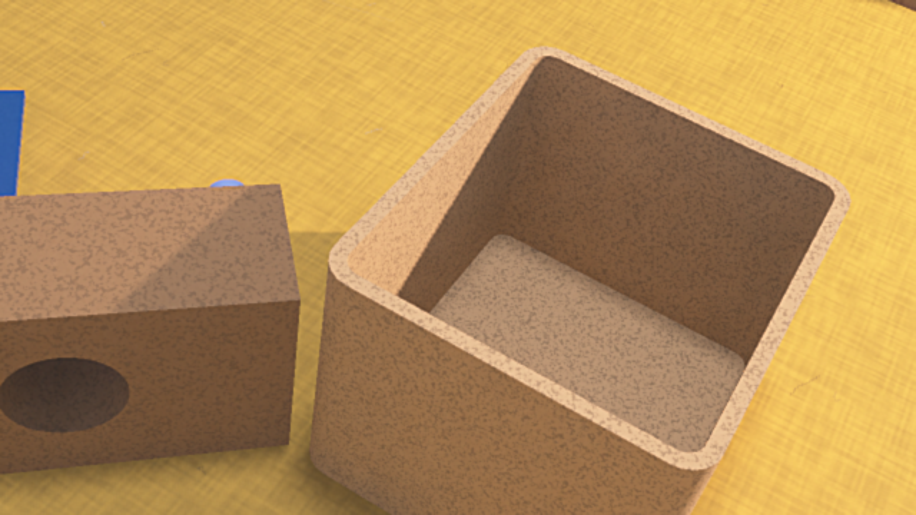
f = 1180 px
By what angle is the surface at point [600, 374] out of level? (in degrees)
0
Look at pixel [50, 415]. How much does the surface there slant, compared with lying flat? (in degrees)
18
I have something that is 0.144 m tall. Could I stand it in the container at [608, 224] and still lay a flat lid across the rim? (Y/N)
N
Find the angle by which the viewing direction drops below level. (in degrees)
46
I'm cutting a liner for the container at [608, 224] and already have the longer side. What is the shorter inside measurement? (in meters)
0.121
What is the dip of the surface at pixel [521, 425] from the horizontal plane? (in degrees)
90
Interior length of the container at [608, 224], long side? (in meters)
0.140
